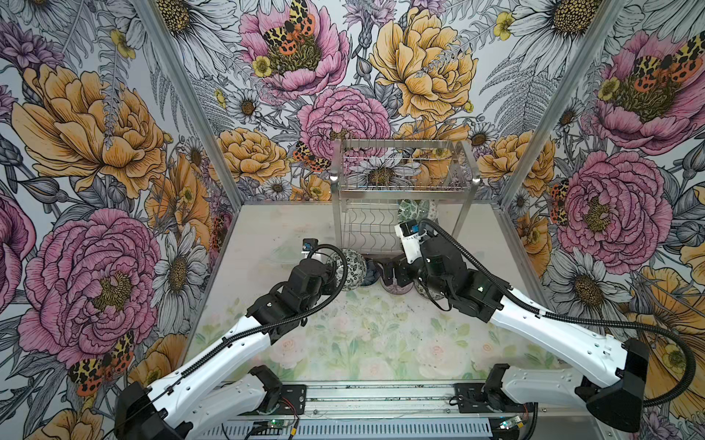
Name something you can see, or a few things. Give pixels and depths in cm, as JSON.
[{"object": "white vented cable duct", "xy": [462, 428], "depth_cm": 71.9}]
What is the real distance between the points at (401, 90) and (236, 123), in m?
0.58
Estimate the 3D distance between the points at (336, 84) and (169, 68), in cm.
48.1
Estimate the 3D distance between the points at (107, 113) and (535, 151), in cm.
128.9
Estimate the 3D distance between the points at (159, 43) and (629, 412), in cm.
125.6
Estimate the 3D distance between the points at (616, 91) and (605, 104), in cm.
3.9
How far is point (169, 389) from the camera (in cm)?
41.6
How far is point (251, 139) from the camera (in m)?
1.02
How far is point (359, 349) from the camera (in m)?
0.84
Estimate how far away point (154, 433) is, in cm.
37.4
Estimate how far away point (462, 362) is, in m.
0.82
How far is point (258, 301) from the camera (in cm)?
54.3
